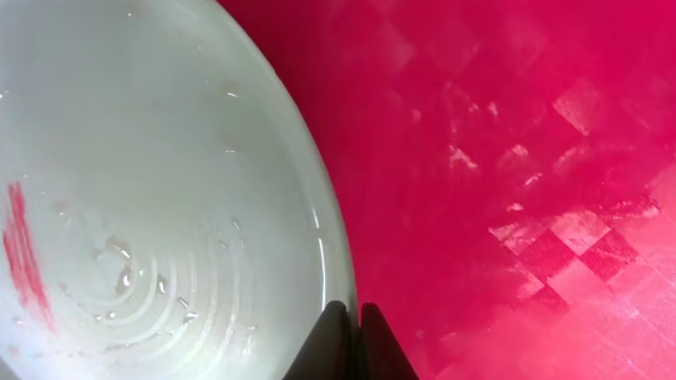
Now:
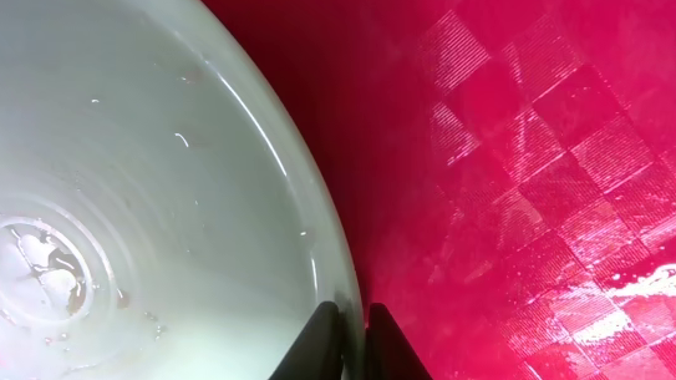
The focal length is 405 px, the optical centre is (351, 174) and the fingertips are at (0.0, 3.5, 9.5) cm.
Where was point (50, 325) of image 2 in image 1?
[101, 304]
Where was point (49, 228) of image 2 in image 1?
[109, 219]
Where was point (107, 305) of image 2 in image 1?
[148, 289]
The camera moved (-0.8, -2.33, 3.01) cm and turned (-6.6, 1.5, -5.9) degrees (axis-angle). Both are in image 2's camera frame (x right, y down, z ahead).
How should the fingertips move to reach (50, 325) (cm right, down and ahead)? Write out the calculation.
Same point in image 1: (101, 304)
Lens distortion: small
Without the rotation = (101, 304) rotated by (6.6, -1.5, 5.9) degrees = (83, 230)
Disparity in y = 230 - 325 = -95 px
Pixels from centre = 230 - 174 = 56 px
Depth = (focal length * move down - pixels from centre * move ahead) / disparity = (405 * (-2.33) - 56 * 3.01) / (-95) = (-943.65 - 168.56) / (-95) = -1112.21 / (-95) = 11.7 cm
Right of the camera = (x - centre x) * depth / focal length = (50 - 351) * 11.7 / 405 = -8.7 cm
Down from the camera = (y - centre y) * depth / focal length = (325 - 174) * 11.7 / 405 = 4.4 cm
Offset = (right, down, depth) - fingertips = (-8.7, 4.4, 11.7) - (0.0, 3.5, 9.5) = (-8.7, 0.9, 2.2) cm
Would closing now pinch that exact spot? no
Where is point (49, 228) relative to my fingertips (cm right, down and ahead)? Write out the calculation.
Same point in image 1: (109, 219)
Lens distortion: small
Without the rotation = (109, 219) rotated by (6.6, -1.5, 5.9) degrees = (94, 147)
Disparity in y = 147 - 228 = -81 px
Pixels from centre = 147 - 174 = -27 px
Depth = (focal length * move down - pixels from centre * move ahead) / disparity = (405 * (-2.33) - (-27) * 3.01) / (-81) = (-943.65 - (-81.27)) / (-81) = -862.38 / (-81) = 10.6 cm
Right of the camera = (x - centre x) * depth / focal length = (49 - 351) * 10.6 / 405 = -7.9 cm
Down from the camera = (y - centre y) * depth / focal length = (228 - 174) * 10.6 / 405 = 1.4 cm
Offset = (right, down, depth) - fingertips = (-7.9, 1.4, 10.6) - (0.0, 3.5, 9.5) = (-7.9, -2.1, 1.1) cm
Would closing now pinch that exact spot? no
